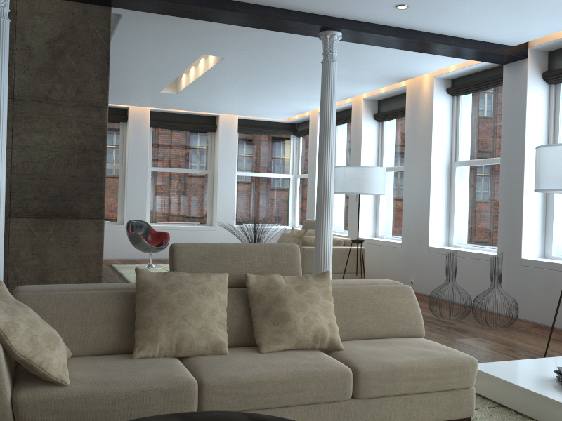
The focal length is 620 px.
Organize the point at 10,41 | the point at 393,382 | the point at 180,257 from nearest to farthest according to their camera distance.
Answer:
the point at 393,382, the point at 180,257, the point at 10,41

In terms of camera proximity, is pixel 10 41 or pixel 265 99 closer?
pixel 10 41

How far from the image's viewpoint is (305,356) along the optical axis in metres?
3.28

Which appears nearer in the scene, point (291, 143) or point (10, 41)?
point (10, 41)

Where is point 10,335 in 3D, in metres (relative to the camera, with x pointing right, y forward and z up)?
(-1.11, 2.60, -0.51)

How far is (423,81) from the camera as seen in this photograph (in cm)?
869

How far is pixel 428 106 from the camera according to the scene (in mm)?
8546

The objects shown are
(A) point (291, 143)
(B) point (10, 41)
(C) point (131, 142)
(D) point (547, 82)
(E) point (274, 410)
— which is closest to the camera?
(E) point (274, 410)

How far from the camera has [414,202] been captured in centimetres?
884

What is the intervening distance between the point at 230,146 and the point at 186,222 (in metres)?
1.84

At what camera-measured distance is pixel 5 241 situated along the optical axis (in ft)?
17.6

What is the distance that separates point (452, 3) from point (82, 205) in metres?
3.71

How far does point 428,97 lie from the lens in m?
8.57

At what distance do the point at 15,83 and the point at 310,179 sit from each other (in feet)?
24.8

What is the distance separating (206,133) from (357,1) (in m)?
8.14

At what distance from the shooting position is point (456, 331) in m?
6.03

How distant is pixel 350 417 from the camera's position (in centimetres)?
312

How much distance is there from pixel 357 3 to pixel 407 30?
0.93 metres

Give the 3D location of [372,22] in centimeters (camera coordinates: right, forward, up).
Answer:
(90, 607, 184)

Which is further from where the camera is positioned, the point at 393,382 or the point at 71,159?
the point at 71,159

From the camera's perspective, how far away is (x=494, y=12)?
5.61 metres

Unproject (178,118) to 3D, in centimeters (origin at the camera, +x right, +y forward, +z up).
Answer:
(-212, 1292, 189)

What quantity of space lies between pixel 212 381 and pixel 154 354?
0.43 m
